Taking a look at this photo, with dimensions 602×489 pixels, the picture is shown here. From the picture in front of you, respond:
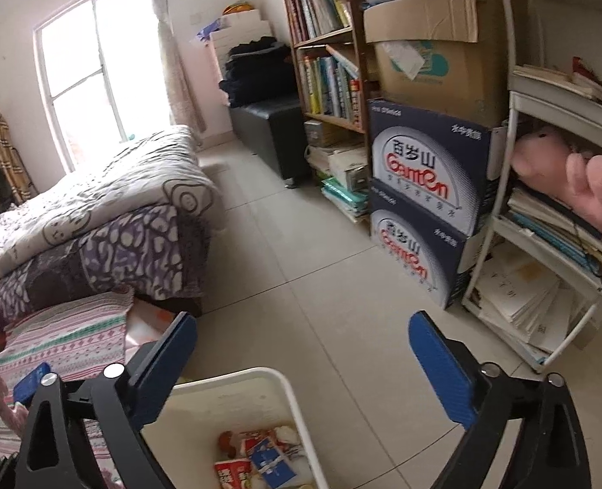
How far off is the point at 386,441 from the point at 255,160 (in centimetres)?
170.0

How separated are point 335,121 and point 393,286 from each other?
57.8 cm

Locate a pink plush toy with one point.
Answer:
(582, 180)

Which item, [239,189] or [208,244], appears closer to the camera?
[208,244]

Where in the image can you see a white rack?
(564, 228)

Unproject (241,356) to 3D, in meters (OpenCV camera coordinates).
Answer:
(-0.153, 0.285, 0.626)

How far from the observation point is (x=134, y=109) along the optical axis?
1933mm

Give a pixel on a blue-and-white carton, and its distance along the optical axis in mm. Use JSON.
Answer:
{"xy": [272, 464], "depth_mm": 345}

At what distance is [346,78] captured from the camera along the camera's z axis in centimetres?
70.5

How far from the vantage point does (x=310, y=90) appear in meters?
0.949

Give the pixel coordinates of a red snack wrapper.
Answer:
(233, 479)

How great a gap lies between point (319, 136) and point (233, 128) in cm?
154.8

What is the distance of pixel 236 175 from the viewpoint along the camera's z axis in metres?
1.582

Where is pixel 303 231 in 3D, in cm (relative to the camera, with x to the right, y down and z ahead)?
(1.1, -5.0, 100.5)

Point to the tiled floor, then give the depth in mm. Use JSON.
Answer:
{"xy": [305, 262], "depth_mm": 866}

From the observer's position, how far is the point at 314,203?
115.5 centimetres

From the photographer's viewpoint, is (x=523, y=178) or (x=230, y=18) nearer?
(x=523, y=178)

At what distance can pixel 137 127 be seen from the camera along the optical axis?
2048mm

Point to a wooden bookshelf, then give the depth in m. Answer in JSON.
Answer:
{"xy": [326, 81], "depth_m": 0.866}

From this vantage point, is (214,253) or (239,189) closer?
(214,253)

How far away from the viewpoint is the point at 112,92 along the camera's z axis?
1718 millimetres

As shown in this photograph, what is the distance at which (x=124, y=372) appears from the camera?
0.061 meters

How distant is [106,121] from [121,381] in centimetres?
284.0
